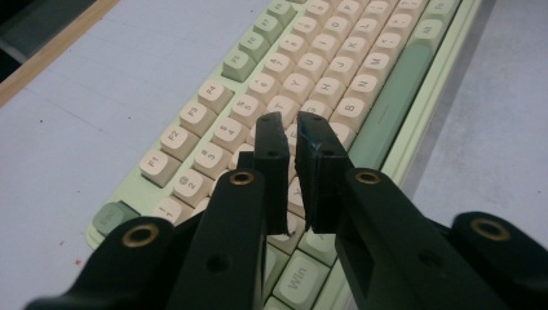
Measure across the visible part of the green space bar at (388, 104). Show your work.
True span: about 1.7 cm
Endpoints: (378, 99), (407, 113)
Apparent span = sqrt((407 - 378)^2 + (113 - 99)^2) = 32 px
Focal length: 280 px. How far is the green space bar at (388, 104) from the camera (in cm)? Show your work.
Distance from the camera = focal length * true span / apparent span = 280 * 1.7 / 32 = 14.9 cm
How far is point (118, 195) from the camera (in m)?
0.166
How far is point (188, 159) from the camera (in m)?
0.167
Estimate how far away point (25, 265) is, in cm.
19.3
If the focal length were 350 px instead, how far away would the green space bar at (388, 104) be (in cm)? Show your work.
Distance from the camera = focal length * true span / apparent span = 350 * 1.7 / 32 = 18.6 cm
